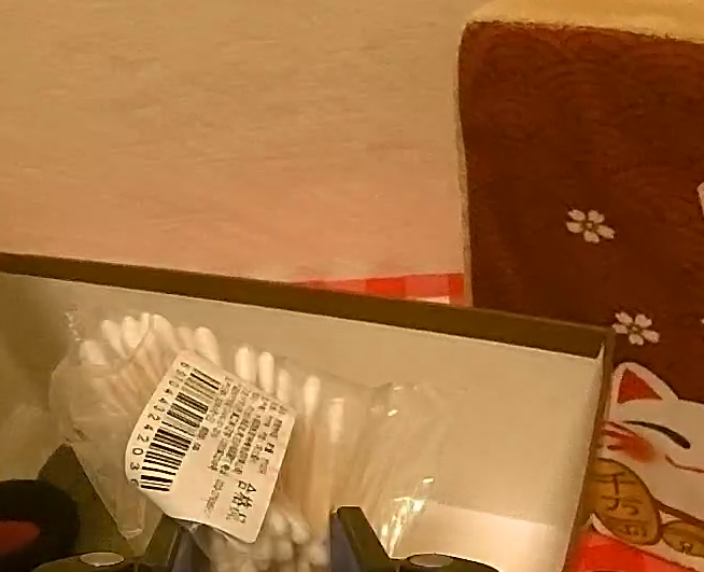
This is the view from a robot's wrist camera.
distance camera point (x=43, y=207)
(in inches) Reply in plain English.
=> Point (x=43, y=207) has a depth from the camera of 21.4 in.
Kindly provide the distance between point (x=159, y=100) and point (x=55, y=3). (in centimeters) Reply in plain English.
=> The straight-line distance between point (x=159, y=100) and point (x=55, y=3) is 9.2 cm.
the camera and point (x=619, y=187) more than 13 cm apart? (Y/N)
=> Y
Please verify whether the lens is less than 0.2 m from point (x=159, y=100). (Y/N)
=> N
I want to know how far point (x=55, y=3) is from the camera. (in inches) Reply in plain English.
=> Point (x=55, y=3) appears at a camera distance of 18.0 in.
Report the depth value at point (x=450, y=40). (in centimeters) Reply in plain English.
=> Point (x=450, y=40) has a depth from the camera of 45.2 cm.
